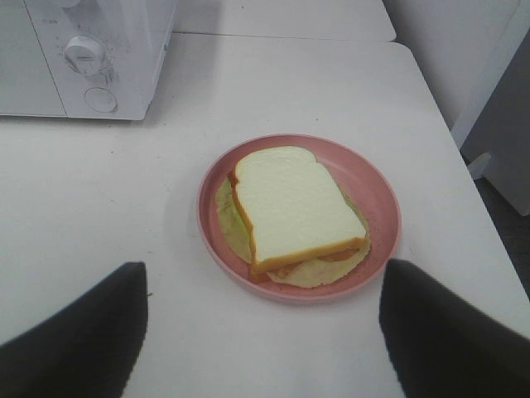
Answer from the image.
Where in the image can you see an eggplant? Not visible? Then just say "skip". skip
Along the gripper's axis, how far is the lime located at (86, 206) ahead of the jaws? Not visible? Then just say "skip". skip
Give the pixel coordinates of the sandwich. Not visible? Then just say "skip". (295, 206)
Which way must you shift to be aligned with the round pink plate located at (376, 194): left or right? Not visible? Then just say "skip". Right.
